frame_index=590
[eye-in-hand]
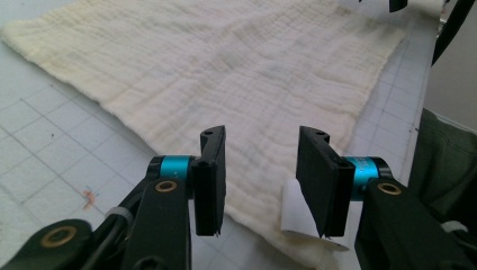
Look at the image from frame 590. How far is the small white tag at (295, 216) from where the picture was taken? About 5.2 inches
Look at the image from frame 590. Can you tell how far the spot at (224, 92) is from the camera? About 7.5 inches
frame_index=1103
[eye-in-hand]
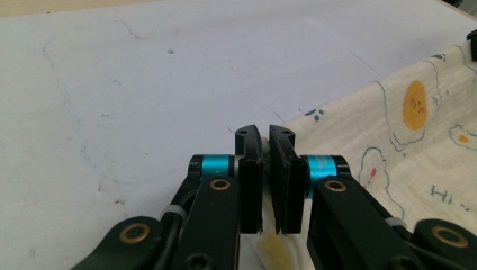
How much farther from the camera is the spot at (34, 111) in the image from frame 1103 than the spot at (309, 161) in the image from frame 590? 2.6 inches
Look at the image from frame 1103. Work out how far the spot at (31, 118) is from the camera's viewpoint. About 6.2 inches
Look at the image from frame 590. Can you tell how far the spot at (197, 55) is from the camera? About 8.5 inches
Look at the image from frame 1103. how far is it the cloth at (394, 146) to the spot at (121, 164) About 7.4 inches
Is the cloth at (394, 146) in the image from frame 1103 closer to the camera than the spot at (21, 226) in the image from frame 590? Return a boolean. False
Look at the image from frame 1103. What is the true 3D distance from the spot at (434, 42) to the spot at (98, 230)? About 17.5 inches
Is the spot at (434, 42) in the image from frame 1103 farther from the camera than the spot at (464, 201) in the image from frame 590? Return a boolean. True
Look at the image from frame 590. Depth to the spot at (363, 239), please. About 2.8 inches
